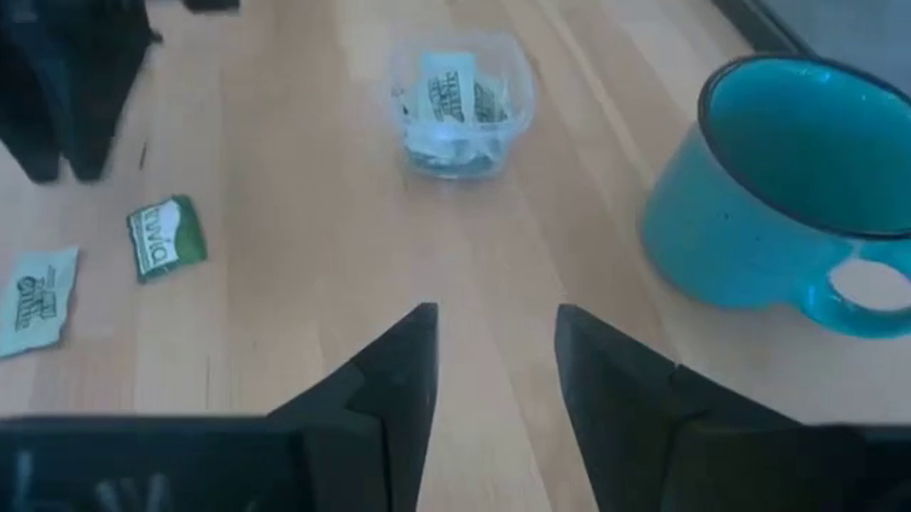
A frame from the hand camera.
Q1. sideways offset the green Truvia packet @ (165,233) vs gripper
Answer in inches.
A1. 7 inches to the left

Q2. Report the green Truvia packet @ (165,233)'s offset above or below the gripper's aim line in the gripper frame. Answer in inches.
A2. 1 inch down

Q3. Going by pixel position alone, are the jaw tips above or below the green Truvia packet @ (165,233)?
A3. below

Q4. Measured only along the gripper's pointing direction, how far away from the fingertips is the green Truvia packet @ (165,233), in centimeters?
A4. 16 centimeters

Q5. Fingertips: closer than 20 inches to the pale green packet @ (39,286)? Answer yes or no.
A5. yes

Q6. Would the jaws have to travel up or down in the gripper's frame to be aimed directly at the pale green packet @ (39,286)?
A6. down

